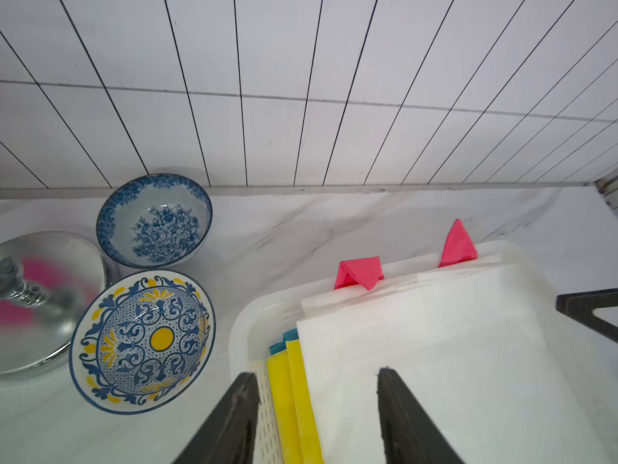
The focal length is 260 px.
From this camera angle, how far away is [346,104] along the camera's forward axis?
0.313m

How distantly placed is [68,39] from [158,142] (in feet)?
0.357

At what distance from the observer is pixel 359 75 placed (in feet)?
0.939

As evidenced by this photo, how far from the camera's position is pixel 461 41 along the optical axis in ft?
0.908

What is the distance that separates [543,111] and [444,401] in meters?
0.414

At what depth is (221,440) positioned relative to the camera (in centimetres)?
6.3

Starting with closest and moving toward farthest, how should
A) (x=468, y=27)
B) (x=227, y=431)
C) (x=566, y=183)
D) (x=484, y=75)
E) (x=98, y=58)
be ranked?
1. (x=227, y=431)
2. (x=98, y=58)
3. (x=468, y=27)
4. (x=484, y=75)
5. (x=566, y=183)

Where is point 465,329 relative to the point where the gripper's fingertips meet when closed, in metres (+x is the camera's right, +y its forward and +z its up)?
(0.145, 0.146, -0.034)

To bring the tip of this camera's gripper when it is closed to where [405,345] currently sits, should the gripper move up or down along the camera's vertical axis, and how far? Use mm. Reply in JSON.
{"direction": "down", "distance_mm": 42}

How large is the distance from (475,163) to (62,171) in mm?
615

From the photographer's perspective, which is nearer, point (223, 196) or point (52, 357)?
point (52, 357)

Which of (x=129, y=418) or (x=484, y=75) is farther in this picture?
(x=484, y=75)

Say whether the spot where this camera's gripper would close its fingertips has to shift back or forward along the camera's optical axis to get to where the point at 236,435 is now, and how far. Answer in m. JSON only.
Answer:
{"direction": "back", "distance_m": 0.024}

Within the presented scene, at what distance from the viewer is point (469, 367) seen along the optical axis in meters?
0.232

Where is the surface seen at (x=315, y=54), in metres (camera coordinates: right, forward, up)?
(0.006, 0.258, 0.165)

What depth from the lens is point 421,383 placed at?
0.725ft

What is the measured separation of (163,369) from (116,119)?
0.834ft

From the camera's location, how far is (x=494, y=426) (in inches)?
8.62

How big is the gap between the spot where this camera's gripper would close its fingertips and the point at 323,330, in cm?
12.6

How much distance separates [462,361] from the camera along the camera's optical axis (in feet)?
0.762

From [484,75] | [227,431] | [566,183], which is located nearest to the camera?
[227,431]

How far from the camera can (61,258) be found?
293 millimetres

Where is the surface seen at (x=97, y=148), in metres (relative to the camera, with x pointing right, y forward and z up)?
(-0.249, 0.301, 0.092)

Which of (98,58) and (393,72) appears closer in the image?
(98,58)

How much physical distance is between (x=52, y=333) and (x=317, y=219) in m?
0.329

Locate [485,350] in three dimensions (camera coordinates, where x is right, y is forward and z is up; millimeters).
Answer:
(162, 240, -102)

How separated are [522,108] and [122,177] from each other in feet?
1.845
